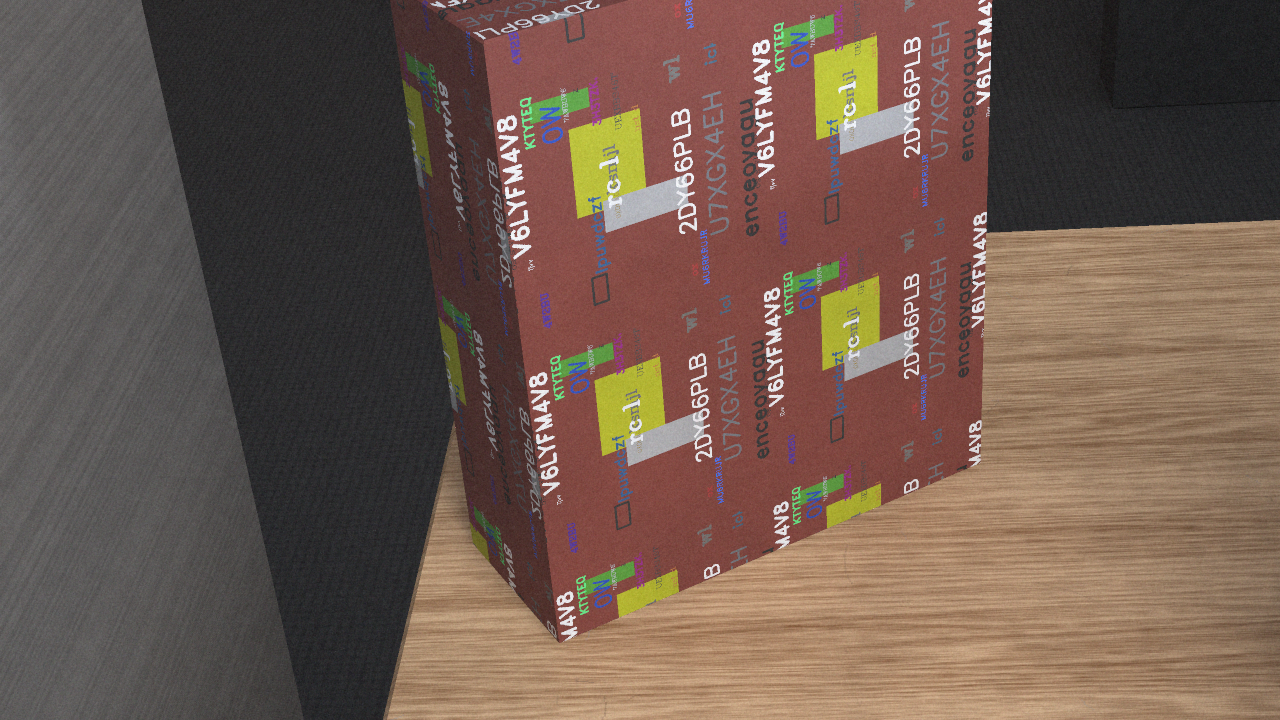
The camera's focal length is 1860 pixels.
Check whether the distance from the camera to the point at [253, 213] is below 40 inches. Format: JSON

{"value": false}

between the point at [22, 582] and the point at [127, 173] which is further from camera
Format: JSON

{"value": "point at [127, 173]"}

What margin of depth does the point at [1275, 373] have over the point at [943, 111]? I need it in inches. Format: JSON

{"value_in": 4.7}

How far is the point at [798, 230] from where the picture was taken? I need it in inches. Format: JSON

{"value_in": 22.7}

